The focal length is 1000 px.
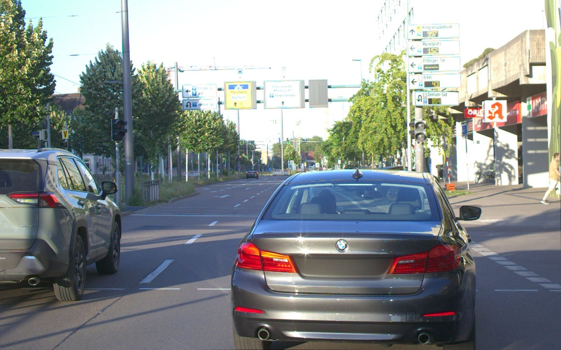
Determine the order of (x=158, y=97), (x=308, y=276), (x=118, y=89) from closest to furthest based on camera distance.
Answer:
(x=308, y=276), (x=118, y=89), (x=158, y=97)

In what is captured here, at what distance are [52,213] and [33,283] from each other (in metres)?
0.82

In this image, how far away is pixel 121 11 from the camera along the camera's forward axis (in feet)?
124

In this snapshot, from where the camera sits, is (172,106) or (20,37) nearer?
(20,37)

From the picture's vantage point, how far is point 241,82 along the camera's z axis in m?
68.3

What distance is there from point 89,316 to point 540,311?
4.65 meters

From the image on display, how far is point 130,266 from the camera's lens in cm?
1459

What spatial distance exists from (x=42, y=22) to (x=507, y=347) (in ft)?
72.3

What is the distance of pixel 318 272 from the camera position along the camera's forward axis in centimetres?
683

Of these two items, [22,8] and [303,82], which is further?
[303,82]

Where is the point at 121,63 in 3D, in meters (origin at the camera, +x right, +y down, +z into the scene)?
(-7.08, -4.84, 45.05)

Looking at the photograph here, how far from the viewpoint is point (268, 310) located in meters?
6.68

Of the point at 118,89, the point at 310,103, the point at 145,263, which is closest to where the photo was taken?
the point at 145,263

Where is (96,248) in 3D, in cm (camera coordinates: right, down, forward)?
(-209, 88, 1154)

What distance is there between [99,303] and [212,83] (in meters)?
58.0

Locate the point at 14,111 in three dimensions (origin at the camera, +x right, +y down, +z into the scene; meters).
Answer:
(-7.59, -1.72, 28.79)

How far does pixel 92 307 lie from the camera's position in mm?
10783

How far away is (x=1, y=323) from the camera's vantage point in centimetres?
951

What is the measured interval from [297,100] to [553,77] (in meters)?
28.8

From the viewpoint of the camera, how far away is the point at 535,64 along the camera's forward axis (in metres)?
40.7

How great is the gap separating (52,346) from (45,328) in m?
0.99

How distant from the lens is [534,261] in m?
15.6

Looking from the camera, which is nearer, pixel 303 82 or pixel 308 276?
pixel 308 276
